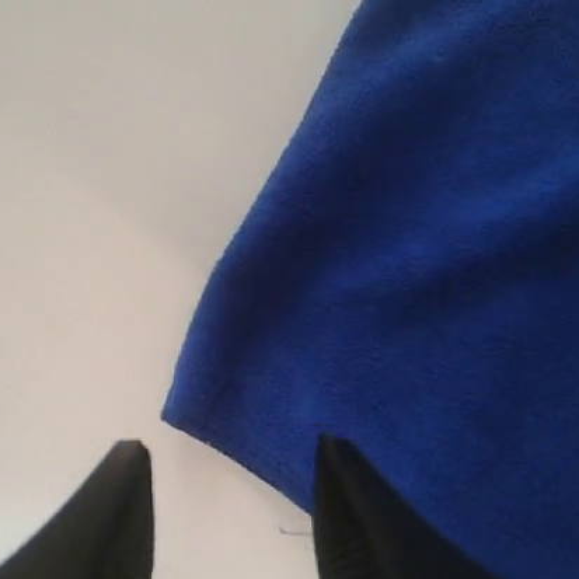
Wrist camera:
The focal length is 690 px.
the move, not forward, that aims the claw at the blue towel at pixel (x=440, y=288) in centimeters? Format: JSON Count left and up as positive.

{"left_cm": -6.1, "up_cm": 0.7}

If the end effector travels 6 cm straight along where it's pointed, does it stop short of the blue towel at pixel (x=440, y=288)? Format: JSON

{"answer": true}

